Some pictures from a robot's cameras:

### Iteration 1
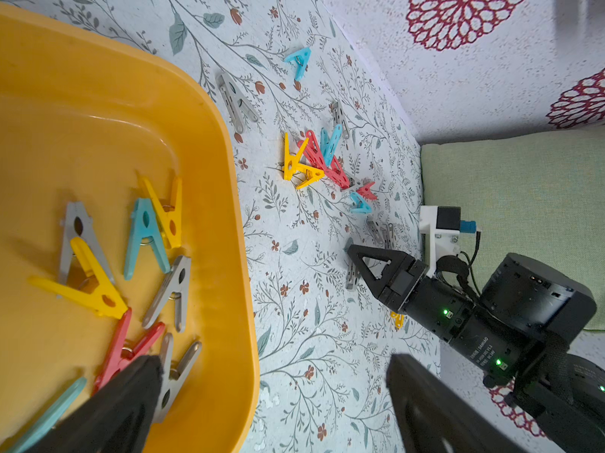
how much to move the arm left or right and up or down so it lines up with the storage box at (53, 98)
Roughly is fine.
6 in to the left, 3 in up


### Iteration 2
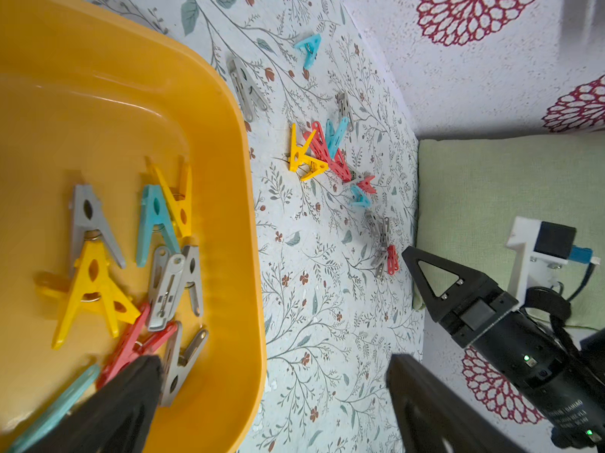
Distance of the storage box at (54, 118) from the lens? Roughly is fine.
6 in


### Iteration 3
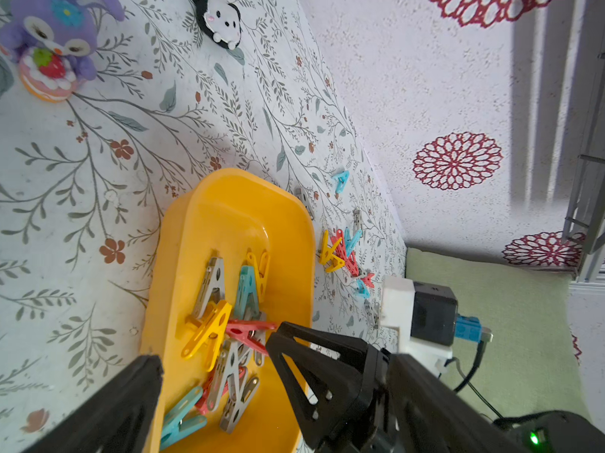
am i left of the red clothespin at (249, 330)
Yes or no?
no

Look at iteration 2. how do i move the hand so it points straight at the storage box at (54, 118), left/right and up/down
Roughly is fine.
5 in to the left, 3 in up


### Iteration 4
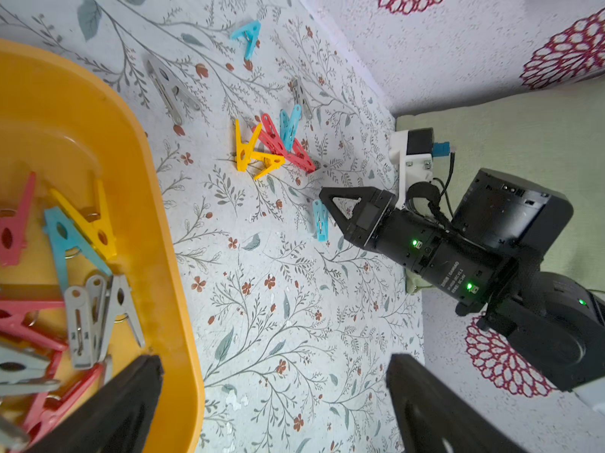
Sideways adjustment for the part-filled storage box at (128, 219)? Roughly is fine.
4 in to the left

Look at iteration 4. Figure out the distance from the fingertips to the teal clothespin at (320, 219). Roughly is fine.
12 in

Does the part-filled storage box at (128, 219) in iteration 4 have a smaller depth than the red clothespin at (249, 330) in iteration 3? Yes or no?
yes

